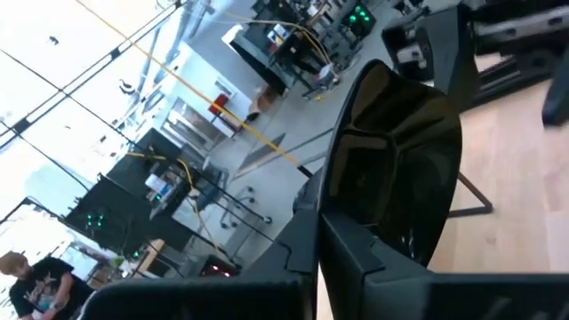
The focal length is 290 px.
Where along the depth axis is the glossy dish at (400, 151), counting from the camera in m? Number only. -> 0.13
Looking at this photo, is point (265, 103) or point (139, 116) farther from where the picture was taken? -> point (265, 103)
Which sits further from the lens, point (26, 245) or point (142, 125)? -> point (142, 125)
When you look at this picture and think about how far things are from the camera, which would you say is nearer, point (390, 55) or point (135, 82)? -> point (390, 55)
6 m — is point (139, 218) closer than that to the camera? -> Yes
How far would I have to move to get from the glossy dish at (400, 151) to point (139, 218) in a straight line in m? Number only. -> 2.88
